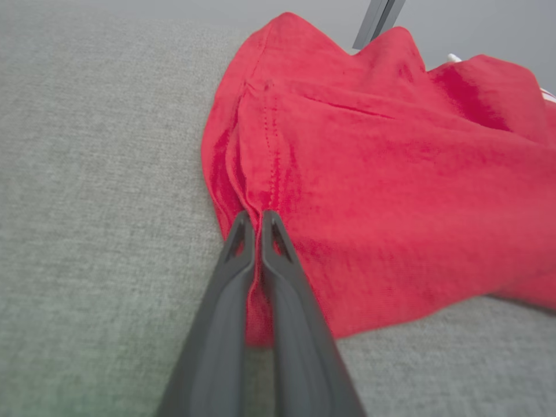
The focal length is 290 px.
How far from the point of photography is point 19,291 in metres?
0.08

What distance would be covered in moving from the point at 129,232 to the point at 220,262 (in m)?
0.04

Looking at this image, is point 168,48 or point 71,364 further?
point 168,48

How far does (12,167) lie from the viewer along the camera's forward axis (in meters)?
0.10

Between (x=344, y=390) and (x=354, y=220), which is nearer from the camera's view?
(x=344, y=390)

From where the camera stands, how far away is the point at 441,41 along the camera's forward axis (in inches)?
21.67

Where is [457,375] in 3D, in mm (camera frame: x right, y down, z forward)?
(55, 51, 88)

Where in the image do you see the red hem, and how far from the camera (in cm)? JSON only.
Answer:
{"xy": [266, 174], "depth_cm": 11.2}

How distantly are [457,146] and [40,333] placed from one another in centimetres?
17.3

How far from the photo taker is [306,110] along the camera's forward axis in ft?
0.44

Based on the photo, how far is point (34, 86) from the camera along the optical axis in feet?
0.43

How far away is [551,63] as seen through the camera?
57.1cm

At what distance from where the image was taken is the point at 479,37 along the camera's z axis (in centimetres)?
54.0

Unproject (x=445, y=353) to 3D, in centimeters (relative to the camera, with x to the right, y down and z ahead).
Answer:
(5.3, 4.6, 9.1)

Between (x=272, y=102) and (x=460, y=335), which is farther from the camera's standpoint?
(x=272, y=102)

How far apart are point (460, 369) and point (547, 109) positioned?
211mm

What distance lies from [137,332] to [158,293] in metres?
0.01

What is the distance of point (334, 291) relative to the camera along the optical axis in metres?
0.09
